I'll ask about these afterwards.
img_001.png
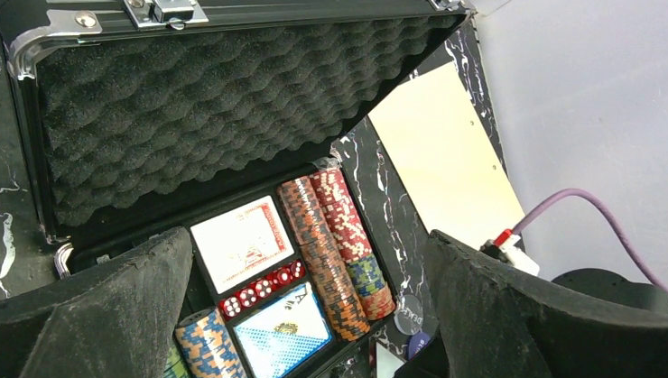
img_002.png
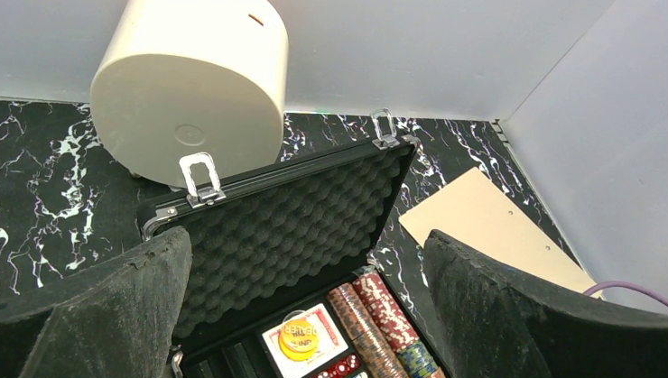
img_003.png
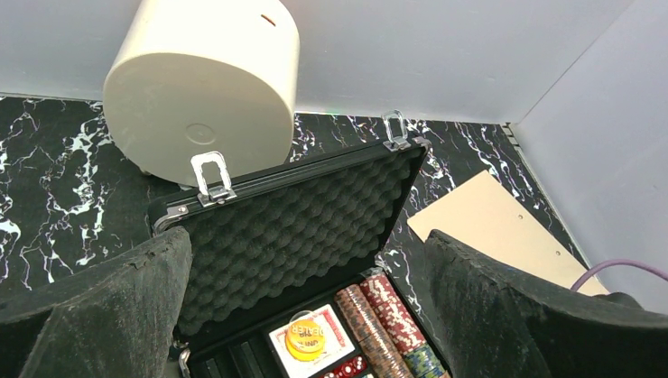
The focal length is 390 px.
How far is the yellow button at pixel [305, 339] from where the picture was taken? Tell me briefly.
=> Approximately 0.469 m.
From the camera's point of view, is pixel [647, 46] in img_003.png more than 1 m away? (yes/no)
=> No
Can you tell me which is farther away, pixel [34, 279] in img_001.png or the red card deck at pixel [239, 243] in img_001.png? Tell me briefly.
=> The red card deck at pixel [239, 243] in img_001.png lies farther out.
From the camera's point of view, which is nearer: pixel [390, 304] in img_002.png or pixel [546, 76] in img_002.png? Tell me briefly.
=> I'd say pixel [390, 304] in img_002.png.
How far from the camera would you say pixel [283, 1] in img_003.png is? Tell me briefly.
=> It's roughly 0.582 m from the lens.
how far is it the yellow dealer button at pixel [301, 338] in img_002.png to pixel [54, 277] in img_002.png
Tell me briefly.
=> I get 0.306 m.
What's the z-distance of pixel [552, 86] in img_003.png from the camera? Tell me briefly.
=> It's about 0.879 m away.
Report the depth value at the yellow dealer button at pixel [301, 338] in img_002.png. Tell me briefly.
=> I'd estimate 0.471 m.
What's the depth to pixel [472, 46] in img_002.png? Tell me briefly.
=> I'd say 0.755 m.
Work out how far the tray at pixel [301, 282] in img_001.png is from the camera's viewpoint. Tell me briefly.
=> Close to 0.399 m.
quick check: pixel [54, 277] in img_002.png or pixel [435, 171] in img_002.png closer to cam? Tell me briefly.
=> Going with pixel [54, 277] in img_002.png.
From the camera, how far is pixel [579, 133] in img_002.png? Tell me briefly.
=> Roughly 0.807 m from the viewpoint.
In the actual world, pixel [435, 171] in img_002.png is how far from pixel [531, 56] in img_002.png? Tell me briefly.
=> The distance is about 0.318 m.
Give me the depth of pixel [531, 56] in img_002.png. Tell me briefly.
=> About 0.821 m from the camera.
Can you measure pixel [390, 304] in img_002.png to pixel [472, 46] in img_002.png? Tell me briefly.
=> I get 0.520 m.
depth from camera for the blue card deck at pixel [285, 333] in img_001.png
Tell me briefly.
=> Approximately 0.370 m.
